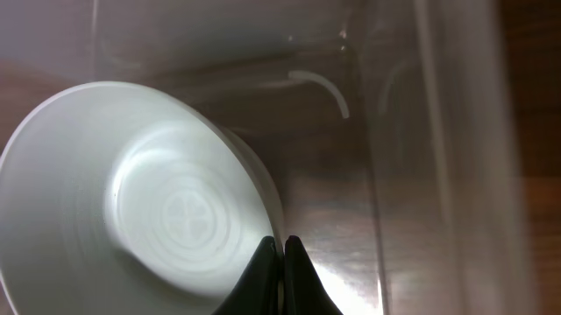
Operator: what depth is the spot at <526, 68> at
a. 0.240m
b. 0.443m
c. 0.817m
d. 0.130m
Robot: d
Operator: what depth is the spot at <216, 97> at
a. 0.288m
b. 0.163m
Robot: b
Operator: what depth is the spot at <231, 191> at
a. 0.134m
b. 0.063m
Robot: a
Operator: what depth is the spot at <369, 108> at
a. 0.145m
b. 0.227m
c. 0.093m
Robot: a
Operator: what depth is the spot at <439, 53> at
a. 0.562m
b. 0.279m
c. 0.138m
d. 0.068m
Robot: c
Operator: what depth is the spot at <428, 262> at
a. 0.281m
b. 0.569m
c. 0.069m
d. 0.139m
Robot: d
